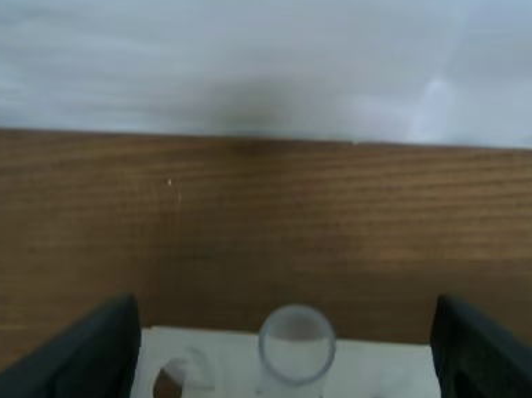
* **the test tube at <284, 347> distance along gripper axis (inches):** 1
